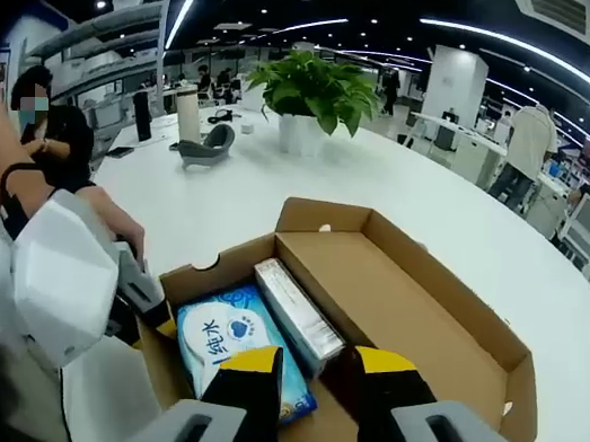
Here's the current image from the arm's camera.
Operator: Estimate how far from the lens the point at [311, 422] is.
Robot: It's roughly 160 mm from the lens.
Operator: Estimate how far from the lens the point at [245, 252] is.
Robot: It's roughly 227 mm from the lens.
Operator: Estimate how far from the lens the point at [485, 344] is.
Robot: It's roughly 181 mm from the lens.
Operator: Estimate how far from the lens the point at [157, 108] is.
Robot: It's roughly 1853 mm from the lens.
